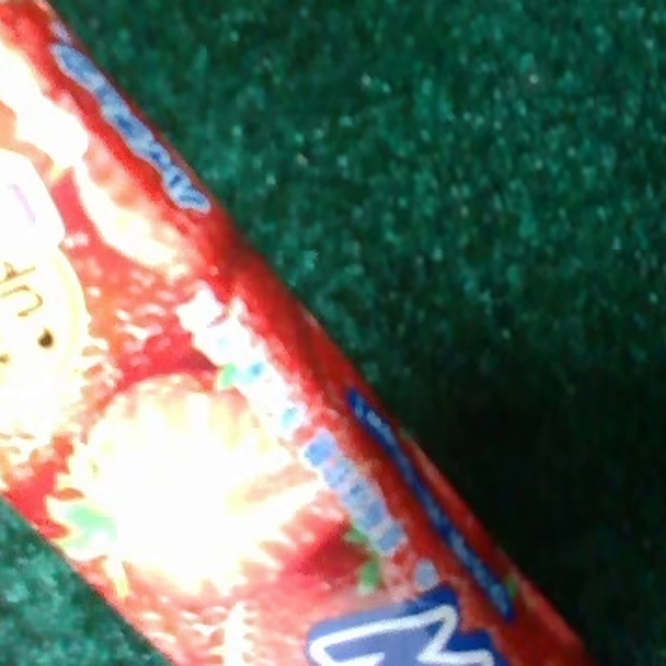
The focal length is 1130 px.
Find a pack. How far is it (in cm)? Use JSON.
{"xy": [112, 389], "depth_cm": 9.5}
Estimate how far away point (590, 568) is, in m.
0.125
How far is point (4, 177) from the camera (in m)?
0.089
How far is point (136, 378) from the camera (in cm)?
9.5
